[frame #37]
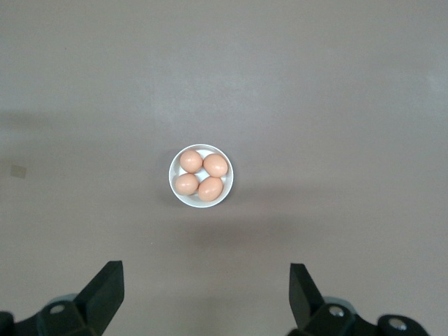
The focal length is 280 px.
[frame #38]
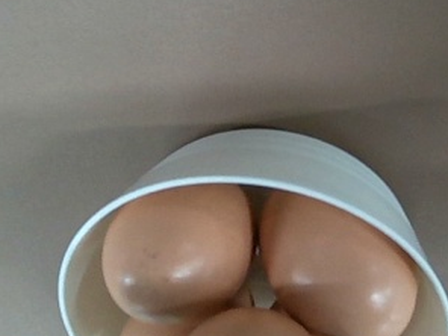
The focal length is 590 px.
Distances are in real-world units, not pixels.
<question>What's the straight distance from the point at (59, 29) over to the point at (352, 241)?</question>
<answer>Around 10.8 cm</answer>
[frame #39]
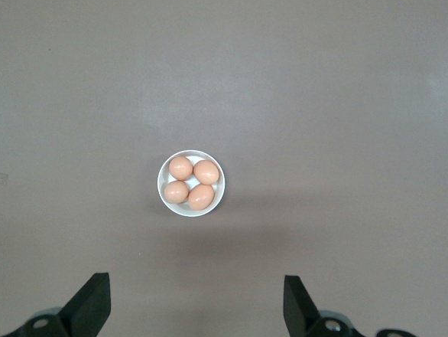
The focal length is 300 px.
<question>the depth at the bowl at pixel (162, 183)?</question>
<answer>Around 53.1 cm</answer>
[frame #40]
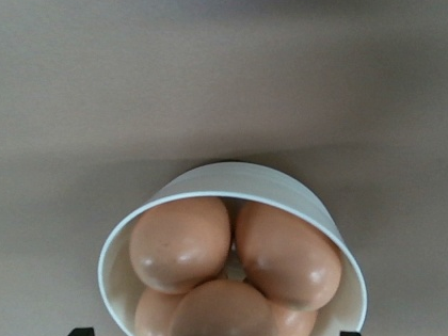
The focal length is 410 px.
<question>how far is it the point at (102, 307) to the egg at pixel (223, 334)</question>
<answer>Around 14.5 cm</answer>
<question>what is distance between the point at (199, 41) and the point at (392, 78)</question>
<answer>Around 8.1 cm</answer>
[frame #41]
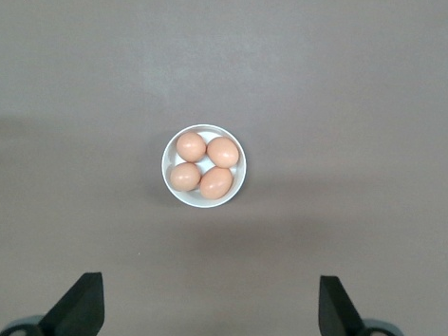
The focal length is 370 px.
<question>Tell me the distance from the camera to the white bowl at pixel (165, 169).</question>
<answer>Around 52.7 cm</answer>
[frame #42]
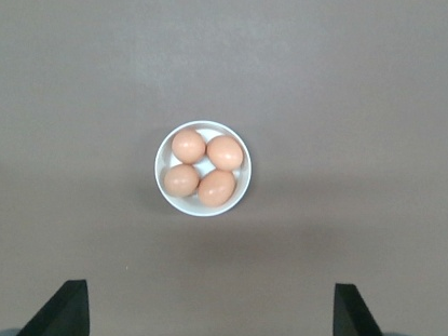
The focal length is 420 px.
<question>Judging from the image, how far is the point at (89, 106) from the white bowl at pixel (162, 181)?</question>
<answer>Around 14.5 cm</answer>
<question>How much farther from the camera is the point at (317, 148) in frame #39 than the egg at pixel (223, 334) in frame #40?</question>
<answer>41.9 cm</answer>
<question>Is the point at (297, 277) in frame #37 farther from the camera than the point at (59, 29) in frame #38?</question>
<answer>Nope</answer>
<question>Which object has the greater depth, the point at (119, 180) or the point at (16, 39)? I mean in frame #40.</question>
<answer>The point at (119, 180)</answer>
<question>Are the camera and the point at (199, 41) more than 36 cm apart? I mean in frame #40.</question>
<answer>Nope</answer>
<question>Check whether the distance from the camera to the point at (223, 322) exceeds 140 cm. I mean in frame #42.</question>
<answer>Nope</answer>
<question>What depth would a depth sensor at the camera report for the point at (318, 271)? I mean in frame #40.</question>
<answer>Around 16.0 cm</answer>
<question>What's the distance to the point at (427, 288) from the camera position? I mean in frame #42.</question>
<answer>Around 58.6 cm</answer>
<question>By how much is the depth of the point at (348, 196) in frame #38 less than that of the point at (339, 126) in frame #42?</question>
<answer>40.4 cm</answer>
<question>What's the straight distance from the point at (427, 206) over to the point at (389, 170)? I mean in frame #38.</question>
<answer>Around 2.0 cm</answer>
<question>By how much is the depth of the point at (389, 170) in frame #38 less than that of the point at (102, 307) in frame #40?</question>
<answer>8.2 cm</answer>
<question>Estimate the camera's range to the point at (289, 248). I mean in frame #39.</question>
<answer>Around 58.7 cm</answer>
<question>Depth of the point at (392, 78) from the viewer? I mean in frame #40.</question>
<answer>Around 16.7 cm</answer>
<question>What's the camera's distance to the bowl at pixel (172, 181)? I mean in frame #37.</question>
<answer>Around 52.9 cm</answer>
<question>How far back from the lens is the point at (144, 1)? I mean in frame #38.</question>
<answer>Around 17.3 cm</answer>
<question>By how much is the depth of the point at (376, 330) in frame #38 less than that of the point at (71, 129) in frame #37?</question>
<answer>40.3 cm</answer>
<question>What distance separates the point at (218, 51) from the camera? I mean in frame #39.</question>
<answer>Around 54.6 cm</answer>
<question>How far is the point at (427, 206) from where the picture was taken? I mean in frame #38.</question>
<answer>Around 19.2 cm</answer>
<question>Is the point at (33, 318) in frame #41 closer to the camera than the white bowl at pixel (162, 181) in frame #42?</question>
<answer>Nope</answer>
